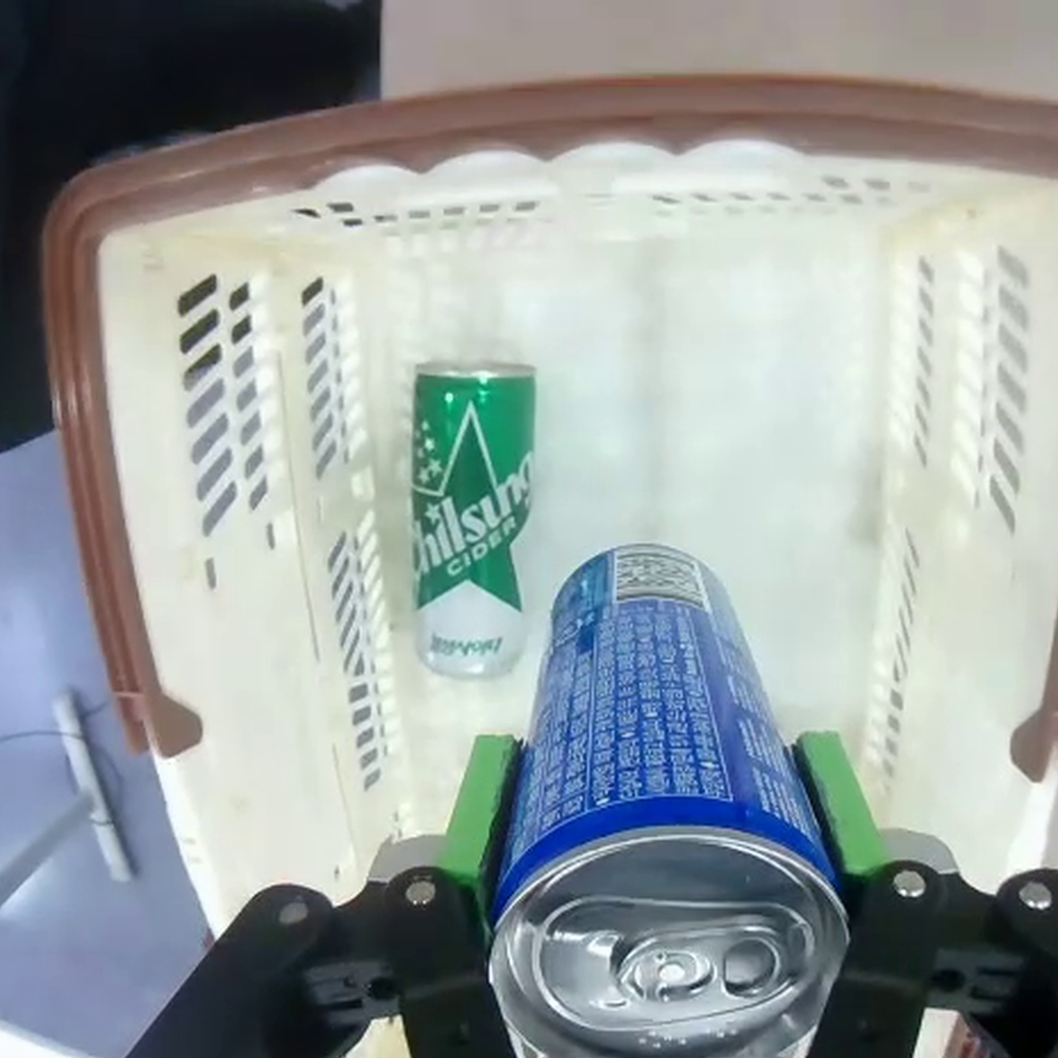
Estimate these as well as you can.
In camera coordinates, the green can near (474, 519) has a depth of 332 mm.
In camera coordinates, the basket near (574, 126) has a depth of 143 mm.
The object referred to as the green can near (474, 519) is roughly 131 mm long.
The green can near (474, 519) has a width of 46 mm.
